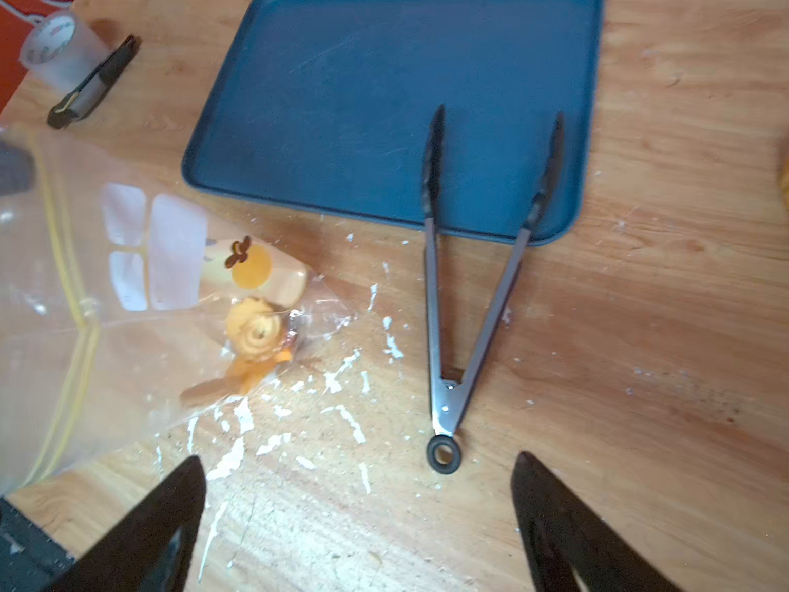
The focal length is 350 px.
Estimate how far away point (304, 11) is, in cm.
41.2
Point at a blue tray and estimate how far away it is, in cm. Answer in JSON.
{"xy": [348, 56], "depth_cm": 37.2}
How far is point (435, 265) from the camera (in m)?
0.259
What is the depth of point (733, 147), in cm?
26.0
